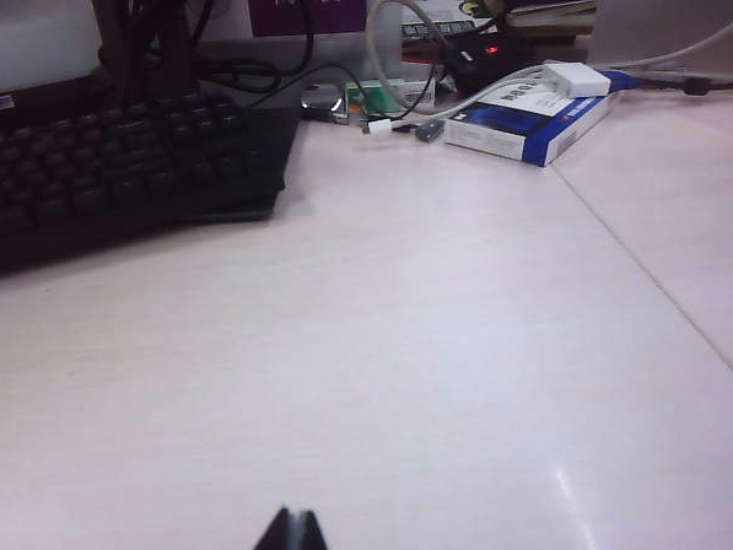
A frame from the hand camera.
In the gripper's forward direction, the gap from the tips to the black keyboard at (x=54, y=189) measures 29.3cm.
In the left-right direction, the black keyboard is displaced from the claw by 19.0cm left.
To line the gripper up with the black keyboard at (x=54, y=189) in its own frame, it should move 19.0cm left and 3.9cm down.
